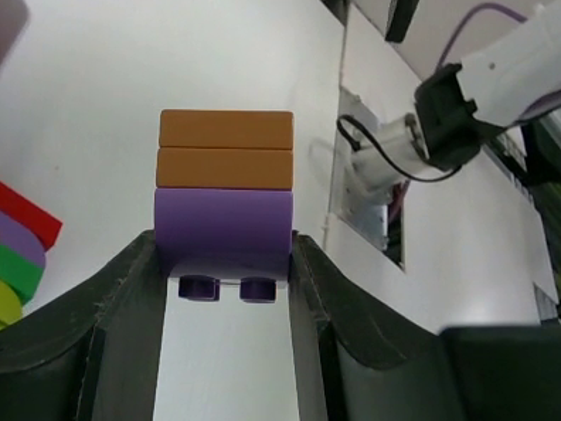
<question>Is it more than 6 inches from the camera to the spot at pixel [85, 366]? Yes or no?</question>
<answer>No</answer>
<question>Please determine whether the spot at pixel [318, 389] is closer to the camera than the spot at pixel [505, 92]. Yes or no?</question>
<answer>Yes</answer>
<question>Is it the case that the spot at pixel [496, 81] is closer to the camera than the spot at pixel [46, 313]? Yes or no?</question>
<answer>No</answer>
